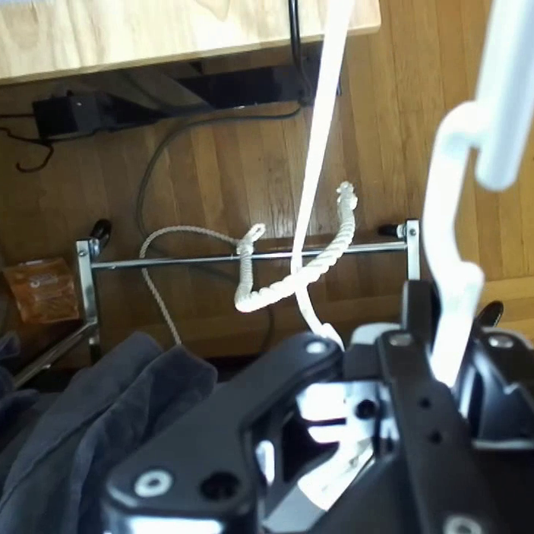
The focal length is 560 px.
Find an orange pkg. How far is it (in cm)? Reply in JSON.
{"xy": [40, 278], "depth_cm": 127.6}
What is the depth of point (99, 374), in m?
0.68
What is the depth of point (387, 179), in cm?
129.6
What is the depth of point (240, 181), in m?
1.28
